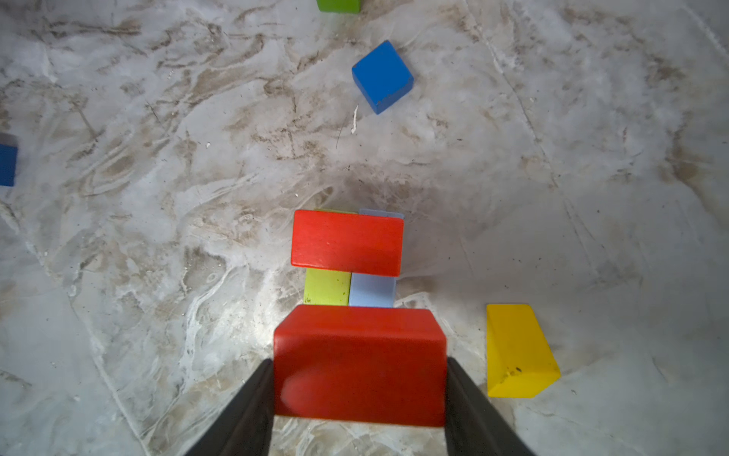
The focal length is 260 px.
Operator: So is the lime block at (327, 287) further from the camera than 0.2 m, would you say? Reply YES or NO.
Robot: NO
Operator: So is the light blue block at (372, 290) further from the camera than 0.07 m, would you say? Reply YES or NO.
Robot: YES
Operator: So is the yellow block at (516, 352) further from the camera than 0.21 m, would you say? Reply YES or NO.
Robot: NO
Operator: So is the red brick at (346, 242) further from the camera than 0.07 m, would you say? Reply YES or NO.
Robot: YES
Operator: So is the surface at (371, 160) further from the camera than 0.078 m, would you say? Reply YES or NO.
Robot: YES
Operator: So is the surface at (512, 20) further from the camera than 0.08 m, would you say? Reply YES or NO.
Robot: YES
